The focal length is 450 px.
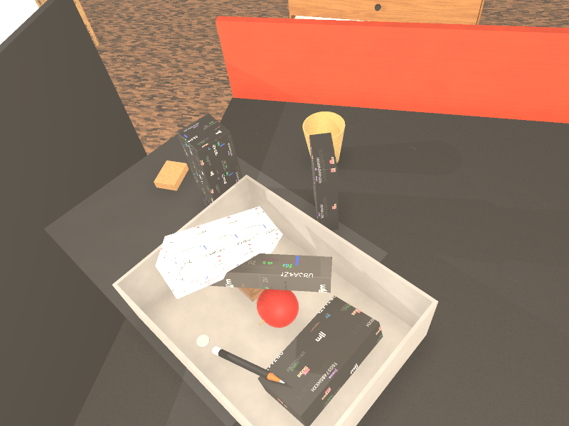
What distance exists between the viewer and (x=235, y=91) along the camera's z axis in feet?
3.940

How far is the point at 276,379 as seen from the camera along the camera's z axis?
2.175ft

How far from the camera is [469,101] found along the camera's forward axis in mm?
1053

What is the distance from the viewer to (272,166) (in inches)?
39.82

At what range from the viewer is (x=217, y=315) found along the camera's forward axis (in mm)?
797

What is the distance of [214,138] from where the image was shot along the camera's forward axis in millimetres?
787

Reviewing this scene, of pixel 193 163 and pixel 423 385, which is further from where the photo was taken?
pixel 193 163

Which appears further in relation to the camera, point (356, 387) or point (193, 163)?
point (193, 163)

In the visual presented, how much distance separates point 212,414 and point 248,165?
53.1 centimetres

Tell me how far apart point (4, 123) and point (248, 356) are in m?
0.693

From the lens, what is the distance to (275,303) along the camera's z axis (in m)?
0.724

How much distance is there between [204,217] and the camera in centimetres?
80.1

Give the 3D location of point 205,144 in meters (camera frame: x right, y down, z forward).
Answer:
(-0.137, -0.118, 0.781)

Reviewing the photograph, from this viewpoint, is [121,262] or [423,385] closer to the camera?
[423,385]

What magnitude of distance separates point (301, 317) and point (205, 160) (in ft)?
1.054

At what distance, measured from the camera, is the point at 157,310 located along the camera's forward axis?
0.816m

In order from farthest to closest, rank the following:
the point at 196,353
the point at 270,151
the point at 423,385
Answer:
the point at 270,151, the point at 196,353, the point at 423,385

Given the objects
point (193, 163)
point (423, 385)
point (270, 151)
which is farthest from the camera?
point (270, 151)

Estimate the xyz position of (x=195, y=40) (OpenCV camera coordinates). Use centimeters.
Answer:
(-52.9, -102.6, 268.3)

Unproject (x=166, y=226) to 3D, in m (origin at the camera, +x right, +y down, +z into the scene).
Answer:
(-0.245, 0.027, 0.937)

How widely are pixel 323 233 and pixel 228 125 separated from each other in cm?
48.1

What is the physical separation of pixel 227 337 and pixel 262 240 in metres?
0.184

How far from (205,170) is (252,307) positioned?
258 mm
